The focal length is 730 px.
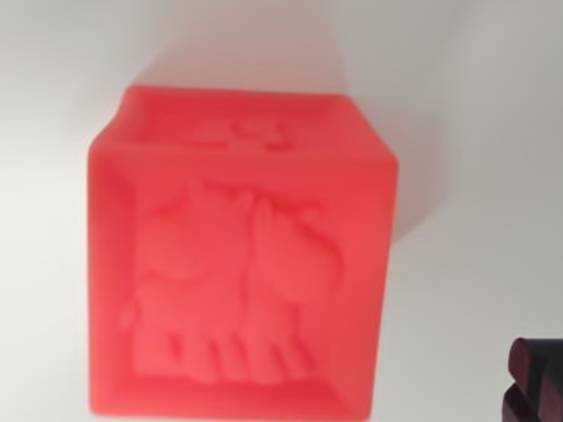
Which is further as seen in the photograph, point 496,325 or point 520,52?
point 496,325

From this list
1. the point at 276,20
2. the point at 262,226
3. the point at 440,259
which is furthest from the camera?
the point at 440,259

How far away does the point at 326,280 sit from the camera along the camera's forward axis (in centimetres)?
13.6

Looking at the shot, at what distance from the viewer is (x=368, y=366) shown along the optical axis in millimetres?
142

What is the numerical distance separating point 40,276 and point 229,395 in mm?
72

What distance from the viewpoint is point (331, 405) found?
0.472 ft

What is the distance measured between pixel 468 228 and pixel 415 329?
0.031 metres

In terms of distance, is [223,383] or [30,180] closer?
[223,383]

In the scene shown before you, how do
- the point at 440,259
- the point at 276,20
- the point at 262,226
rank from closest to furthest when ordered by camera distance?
the point at 262,226 < the point at 276,20 < the point at 440,259

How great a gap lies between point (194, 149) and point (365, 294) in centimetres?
4.2

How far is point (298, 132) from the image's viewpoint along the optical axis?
14.4 centimetres

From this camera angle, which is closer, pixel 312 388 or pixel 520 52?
pixel 312 388

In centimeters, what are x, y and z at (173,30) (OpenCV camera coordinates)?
(-2.5, -4.2, 16.7)

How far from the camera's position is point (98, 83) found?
17.0 centimetres

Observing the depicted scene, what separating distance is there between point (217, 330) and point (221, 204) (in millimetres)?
25

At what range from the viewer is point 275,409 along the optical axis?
0.144 m

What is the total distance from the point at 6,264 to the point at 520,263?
0.133 m

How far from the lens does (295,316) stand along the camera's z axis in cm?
13.8

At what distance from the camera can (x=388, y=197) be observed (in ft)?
0.430

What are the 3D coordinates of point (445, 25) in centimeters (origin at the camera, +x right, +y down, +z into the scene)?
(3.8, -4.4, 17.1)

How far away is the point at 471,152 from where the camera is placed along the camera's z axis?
0.183 metres

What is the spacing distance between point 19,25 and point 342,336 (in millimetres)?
101

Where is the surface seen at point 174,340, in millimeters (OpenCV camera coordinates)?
(-20, 24, 137)
